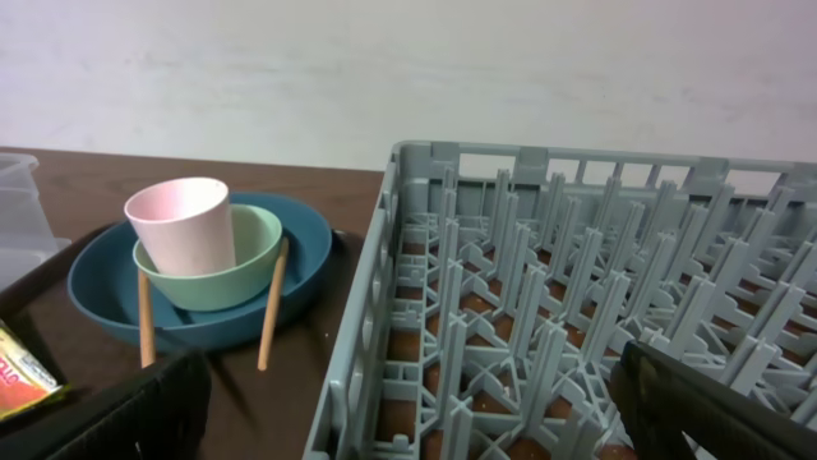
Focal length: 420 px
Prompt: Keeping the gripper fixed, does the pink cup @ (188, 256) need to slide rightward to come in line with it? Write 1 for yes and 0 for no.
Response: 1

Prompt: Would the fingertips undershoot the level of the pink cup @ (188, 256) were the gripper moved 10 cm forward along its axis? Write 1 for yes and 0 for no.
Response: 1

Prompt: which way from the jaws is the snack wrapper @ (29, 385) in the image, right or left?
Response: Left.

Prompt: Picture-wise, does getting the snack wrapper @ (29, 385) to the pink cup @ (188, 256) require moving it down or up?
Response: Up.

